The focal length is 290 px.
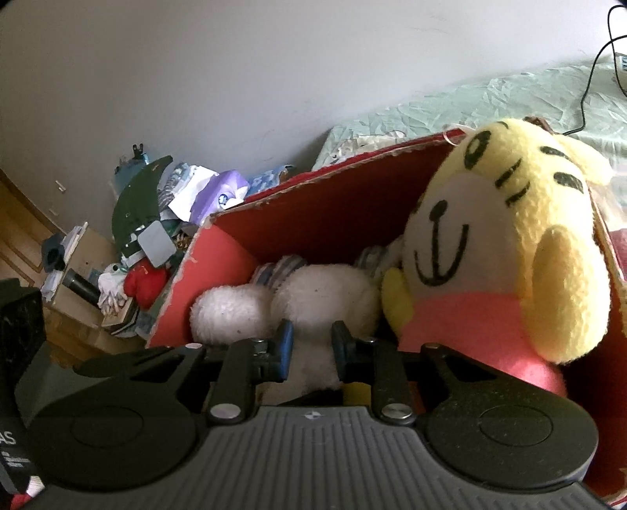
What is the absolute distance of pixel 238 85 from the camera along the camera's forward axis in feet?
1.809

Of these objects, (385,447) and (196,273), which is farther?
(196,273)

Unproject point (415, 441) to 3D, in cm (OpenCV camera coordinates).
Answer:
(1.9, 3.6, 4.6)

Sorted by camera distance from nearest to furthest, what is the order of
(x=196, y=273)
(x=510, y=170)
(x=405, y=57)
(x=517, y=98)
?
(x=510, y=170), (x=196, y=273), (x=517, y=98), (x=405, y=57)

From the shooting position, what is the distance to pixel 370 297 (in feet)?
0.584

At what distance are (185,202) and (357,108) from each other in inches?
16.24

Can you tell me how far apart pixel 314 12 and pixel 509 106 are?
0.365 m

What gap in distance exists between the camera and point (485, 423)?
4.6cm

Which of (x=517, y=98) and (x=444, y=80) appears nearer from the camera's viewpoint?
(x=517, y=98)

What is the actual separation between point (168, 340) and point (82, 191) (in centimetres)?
142.0

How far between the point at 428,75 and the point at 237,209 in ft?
1.445

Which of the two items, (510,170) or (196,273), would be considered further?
(196,273)

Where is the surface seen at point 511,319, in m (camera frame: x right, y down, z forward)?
(0.071, 0.023, 0.087)

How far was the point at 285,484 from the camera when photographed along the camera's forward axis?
3.7 cm

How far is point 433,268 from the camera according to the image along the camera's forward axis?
123 mm

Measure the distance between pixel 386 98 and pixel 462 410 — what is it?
57.7 centimetres

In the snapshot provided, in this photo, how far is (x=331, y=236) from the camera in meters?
0.249

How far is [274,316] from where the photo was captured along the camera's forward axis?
0.621ft

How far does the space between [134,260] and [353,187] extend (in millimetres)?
654

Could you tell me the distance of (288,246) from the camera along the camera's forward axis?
0.281 metres

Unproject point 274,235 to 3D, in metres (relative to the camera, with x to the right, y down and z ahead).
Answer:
(-0.038, -0.019, 0.273)

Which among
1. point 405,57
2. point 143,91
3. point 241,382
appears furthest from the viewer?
point 143,91

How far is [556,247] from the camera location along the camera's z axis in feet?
0.236
